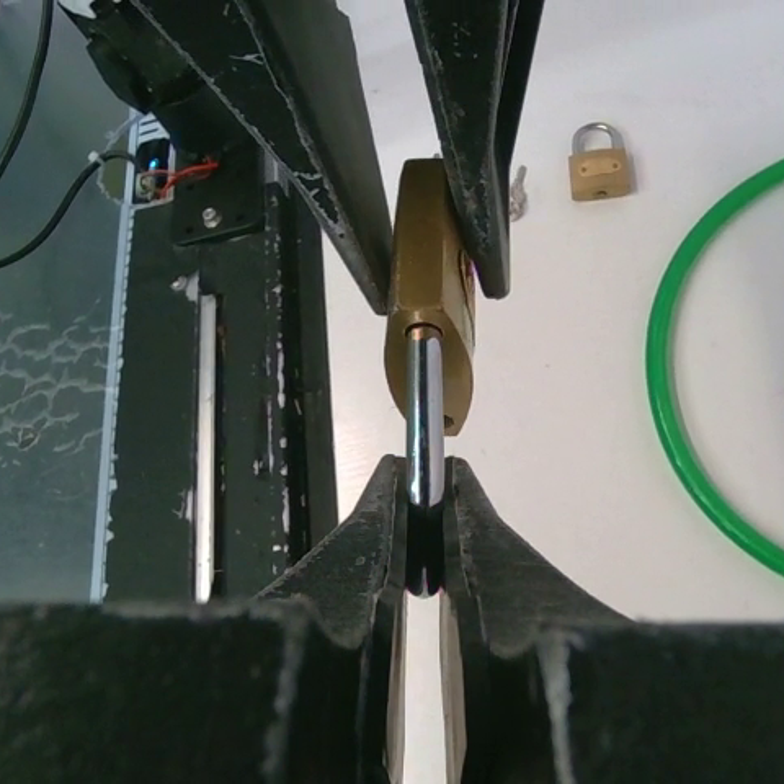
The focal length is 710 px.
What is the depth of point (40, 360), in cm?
50.1
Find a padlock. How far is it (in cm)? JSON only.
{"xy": [600, 167], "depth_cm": 45.1}
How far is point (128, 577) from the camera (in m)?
0.42
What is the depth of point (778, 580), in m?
0.35
